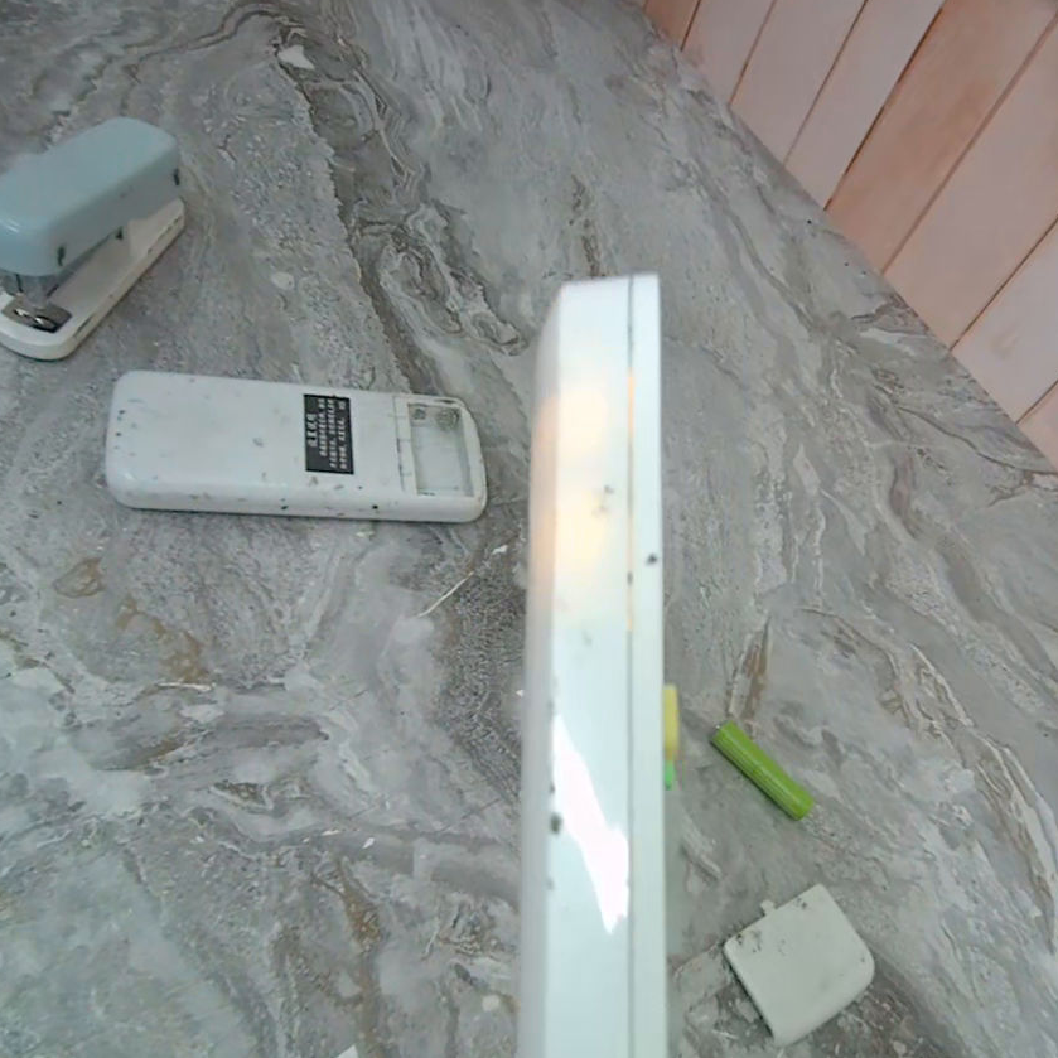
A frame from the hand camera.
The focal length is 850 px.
- Turned a quarter turn counterclockwise, would the white remote control sit above the green battery at column 747, row 757 in the picture?
= no
- A guess about which side of the white remote control the green battery at column 747, row 757 is on turned out correct. Which side was guessed, right or left?
= right
- If the gripper ignored the item closer to the image's bottom edge, which of the white remote control or the green battery at column 747, row 757 would it pick?
= the white remote control
